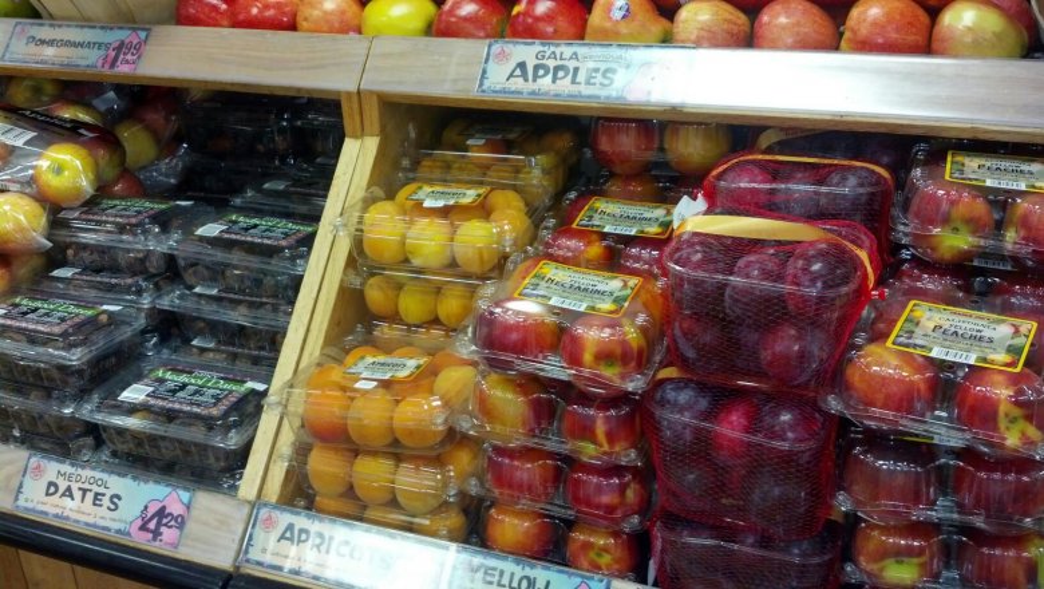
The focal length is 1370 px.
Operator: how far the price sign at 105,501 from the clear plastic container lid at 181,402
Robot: 0.11 m
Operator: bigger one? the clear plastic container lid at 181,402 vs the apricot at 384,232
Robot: the clear plastic container lid
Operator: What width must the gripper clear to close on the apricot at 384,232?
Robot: 0.04 m
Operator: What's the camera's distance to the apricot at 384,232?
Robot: 1.21 m
